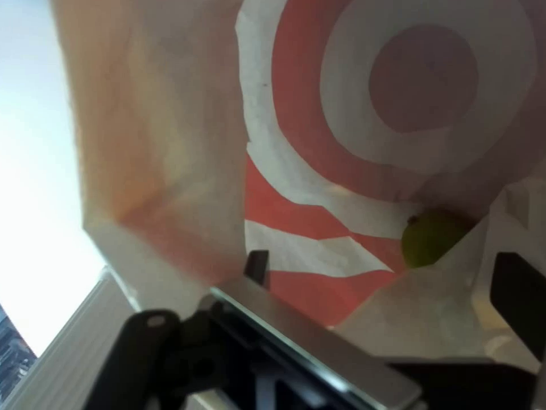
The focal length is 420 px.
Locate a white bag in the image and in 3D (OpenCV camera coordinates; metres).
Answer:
[335,258], at (0.039, 0.033, 0.255)

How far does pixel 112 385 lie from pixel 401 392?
0.178ft

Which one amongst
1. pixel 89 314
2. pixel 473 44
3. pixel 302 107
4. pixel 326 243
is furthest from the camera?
pixel 89 314

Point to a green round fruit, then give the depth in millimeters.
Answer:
(430,237), 210 millimeters

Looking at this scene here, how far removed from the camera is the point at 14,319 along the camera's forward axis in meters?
0.433

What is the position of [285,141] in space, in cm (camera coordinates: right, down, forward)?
(0.7, -3.3, 21.7)

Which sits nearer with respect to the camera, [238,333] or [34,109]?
[238,333]

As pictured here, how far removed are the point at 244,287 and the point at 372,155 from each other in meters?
0.116

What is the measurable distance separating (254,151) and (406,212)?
0.289 feet

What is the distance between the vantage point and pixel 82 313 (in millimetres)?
297

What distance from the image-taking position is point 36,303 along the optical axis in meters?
0.401

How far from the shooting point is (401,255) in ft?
0.779

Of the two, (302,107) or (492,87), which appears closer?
(492,87)

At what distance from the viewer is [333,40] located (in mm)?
181

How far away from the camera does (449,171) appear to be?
198 mm

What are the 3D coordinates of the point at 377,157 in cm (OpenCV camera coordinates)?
(5.3, -2.4, 20.5)

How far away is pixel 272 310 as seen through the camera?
0.341 ft

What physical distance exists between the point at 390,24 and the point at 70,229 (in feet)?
0.852

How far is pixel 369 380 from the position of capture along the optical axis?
75mm
